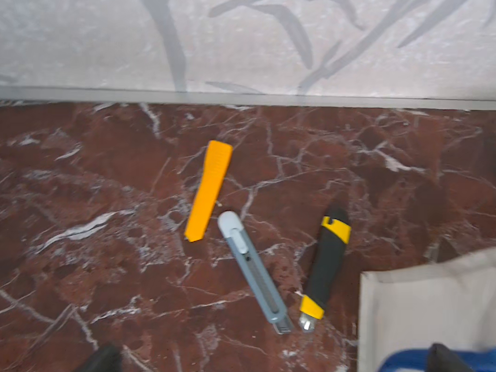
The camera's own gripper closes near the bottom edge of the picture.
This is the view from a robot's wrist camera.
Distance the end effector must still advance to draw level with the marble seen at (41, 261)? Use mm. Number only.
245

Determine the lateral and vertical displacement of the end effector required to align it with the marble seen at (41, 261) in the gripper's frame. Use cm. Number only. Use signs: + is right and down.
-29.3, 16.7

